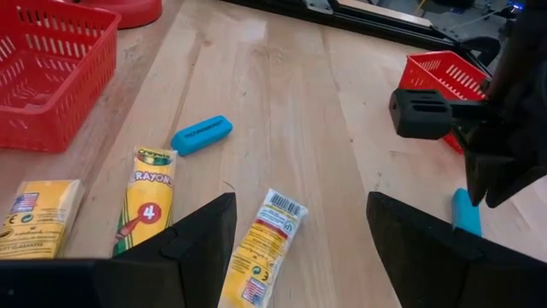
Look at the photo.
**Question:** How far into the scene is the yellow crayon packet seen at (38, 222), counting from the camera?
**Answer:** 6.5 inches.

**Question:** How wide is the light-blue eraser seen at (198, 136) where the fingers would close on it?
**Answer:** 0.9 inches.

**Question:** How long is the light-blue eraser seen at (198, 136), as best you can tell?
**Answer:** 2.3 inches.

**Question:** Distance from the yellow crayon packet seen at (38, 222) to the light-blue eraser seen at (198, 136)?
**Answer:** 5.0 inches.

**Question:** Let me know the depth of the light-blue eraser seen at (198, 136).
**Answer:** 10.0 inches.

